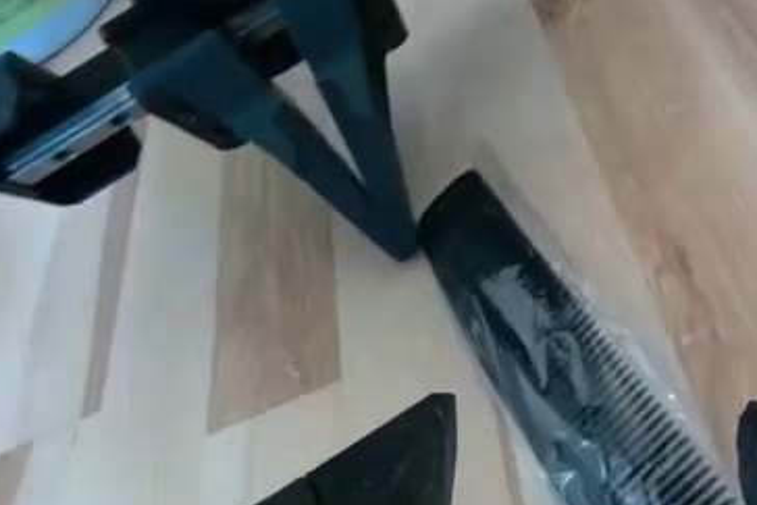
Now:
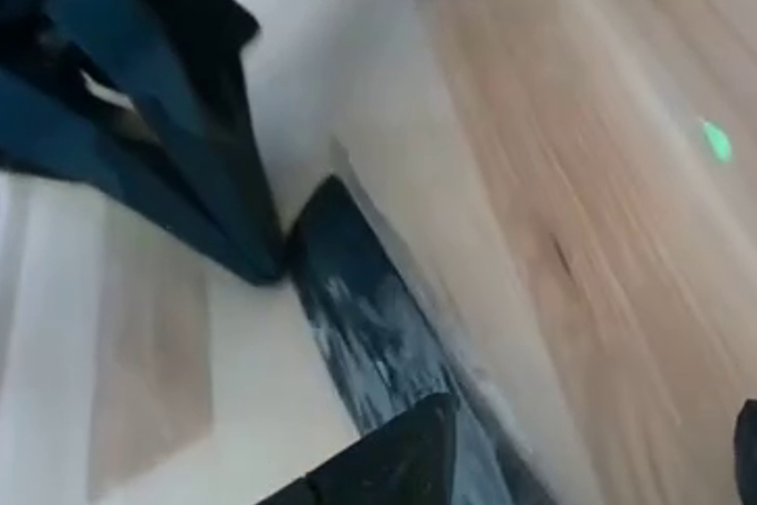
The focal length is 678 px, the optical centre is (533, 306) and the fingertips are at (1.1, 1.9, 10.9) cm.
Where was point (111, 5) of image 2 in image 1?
[323, 3]
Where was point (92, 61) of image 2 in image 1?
[294, 46]
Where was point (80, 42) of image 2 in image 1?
[290, 29]
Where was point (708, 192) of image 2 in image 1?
out of view
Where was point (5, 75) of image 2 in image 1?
[224, 47]
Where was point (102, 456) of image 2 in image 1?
[224, 394]
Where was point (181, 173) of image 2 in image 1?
[346, 151]
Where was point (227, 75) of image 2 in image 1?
[383, 77]
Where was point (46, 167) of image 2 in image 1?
[232, 130]
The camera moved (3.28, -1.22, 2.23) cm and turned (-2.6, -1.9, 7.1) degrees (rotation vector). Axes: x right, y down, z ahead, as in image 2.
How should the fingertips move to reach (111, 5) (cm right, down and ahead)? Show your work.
Same point in image 1: (323, 3)
Lens distortion: small
Corrected for the turn = (323, 3) rotated by (2.6, 1.9, -7.1) degrees = (305, -4)
Disparity in x = 305 − 111 = 194 px
Pixels from centre = 305 − 533 = -228 px
Depth = (focal length × move right − pixels from centre × move ahead) / disparity = (678 × 3.28 − (-228) × 2.23) / 194 = (2223.84 − (-508.44)) / 194 = 2732.28 / 194 = 14.1 cm
Right of the camera ≈ -8.9 cm
Down from the camera ≈ -6.4 cm
Offset = (right, down, depth) − fingertips = (-8.9, -6.4, 14.1) − (1.1, 1.9, 10.9) = (-10.0, -8.3, 3.2) cm
Between the fingers? no
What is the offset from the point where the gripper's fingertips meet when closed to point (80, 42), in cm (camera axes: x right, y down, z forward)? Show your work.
Same point in image 1: (290, 29)
Lens distortion: small
Corrected for the turn = (290, 29) rotated by (2.6, 1.9, -7.1) degrees = (276, 27)
Disparity in x = 276 − 80 = 196 px
Pixels from centre = 276 − 533 = -257 px
Depth = (focal length × move right − pixels from centre × move ahead) / disparity = (678 × 3.28 − (-257) × 2.23) / 196 = (2223.84 − (-573.11)) / 196 = 2796.95 / 196 = 14.3 cm
Right of the camera = (x − centre x) × depth / focal length = (80 − 533) × 14.3 / 678 = -9.6 cm
Down from the camera = (y − centre y) × depth / focal length = (42 − 306) × 14.3 / 678 = -5.6 cm
Offset = (right, down, depth) − fingertips = (-9.6, -5.6, 14.3) − (1.1, 1.9, 10.9) = (-10.7, -7.5, 3.4) cm
Between the fingers? no
